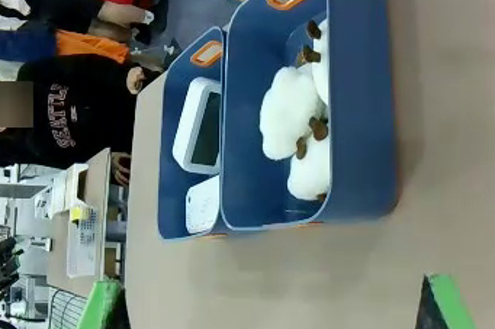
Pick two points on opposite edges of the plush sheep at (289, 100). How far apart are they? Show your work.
True size ≈ 8.6 cm
Endpoints: (285, 67), (296, 149)
Size in the image = √((296 - 285)² + (149 - 67)²) = 83 px
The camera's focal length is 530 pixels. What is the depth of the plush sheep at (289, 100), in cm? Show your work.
Depth = focal length × true size / size in the image = 530 × 8.6 / 83 = 54.9 cm
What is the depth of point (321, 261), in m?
0.584
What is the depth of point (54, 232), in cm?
242.3
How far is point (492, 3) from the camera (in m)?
0.425
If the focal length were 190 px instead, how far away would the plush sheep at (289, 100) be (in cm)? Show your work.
Depth = focal length × true size / size in the image = 190 × 8.6 / 83 = 19.7 cm
